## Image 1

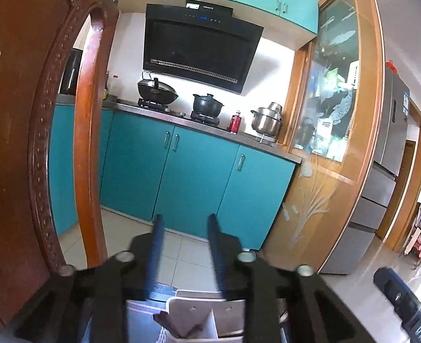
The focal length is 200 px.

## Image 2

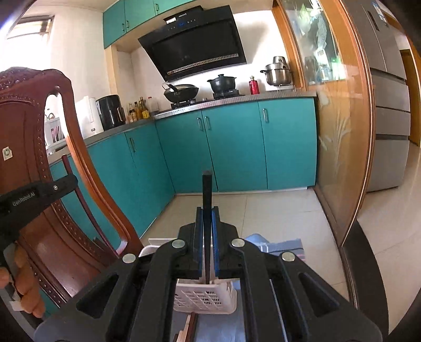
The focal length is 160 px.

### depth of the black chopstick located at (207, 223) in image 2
4.1 inches

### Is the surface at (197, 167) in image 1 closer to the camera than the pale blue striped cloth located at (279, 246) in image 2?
no

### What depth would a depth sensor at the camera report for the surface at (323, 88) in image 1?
44.4 inches

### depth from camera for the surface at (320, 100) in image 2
33.3 inches

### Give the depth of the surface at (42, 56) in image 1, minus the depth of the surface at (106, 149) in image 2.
-27.9 inches

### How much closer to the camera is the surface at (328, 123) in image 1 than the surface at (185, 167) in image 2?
14.5 inches

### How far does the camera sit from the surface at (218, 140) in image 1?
47.6 inches

